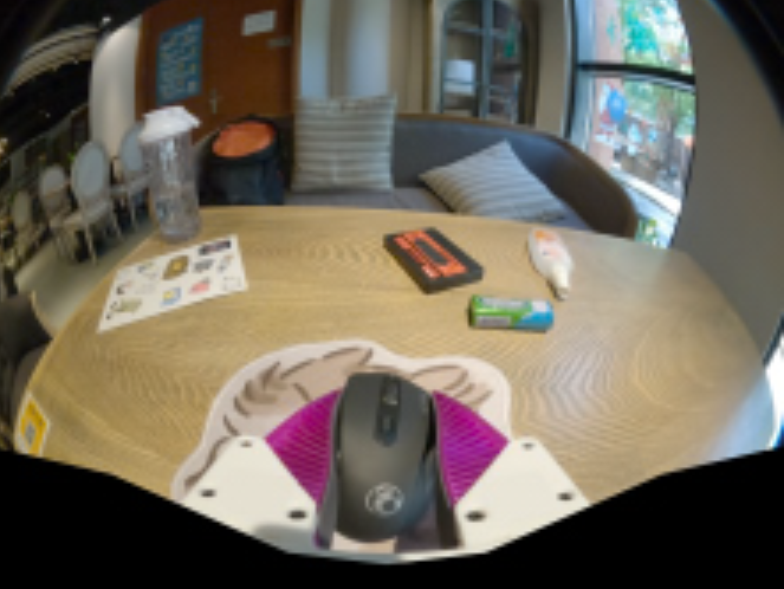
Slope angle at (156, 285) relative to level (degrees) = 0 deg
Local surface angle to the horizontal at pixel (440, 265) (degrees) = 1 deg
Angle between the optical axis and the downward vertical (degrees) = 53 deg
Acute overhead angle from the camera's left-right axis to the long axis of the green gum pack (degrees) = 7 deg
